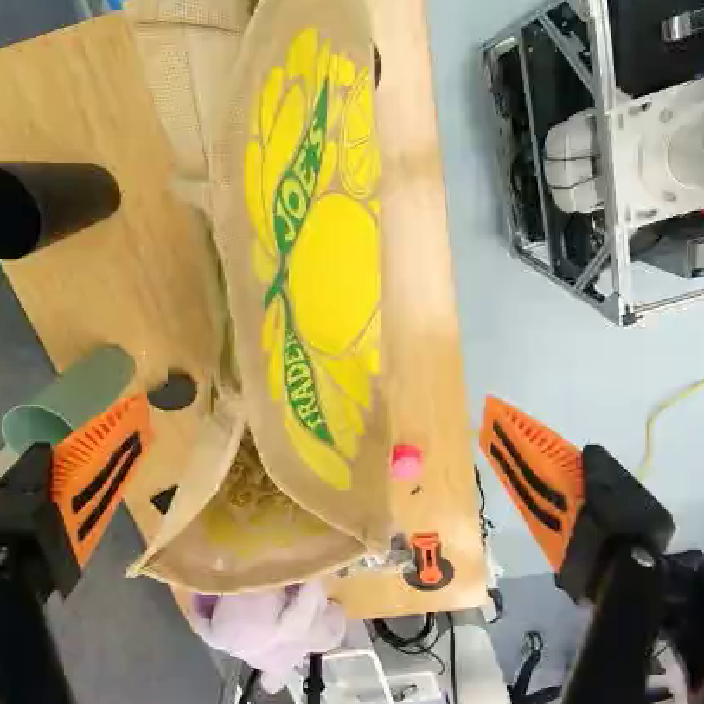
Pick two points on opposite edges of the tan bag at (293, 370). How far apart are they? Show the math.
True span: about 44.1 cm
Endpoints: (254, 586), (361, 4)
Apparent span = sqrt((361 - 254)^2 + (586 - 4)^2) = 592 px
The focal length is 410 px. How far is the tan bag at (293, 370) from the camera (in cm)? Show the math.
Depth = focal length * true span / apparent span = 410 * 44.1 / 592 = 30.5 cm
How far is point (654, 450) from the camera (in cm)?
144.3
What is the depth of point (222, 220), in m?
0.233
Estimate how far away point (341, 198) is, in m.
0.406
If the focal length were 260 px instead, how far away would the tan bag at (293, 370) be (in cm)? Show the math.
Depth = focal length * true span / apparent span = 260 * 44.1 / 592 = 19.4 cm
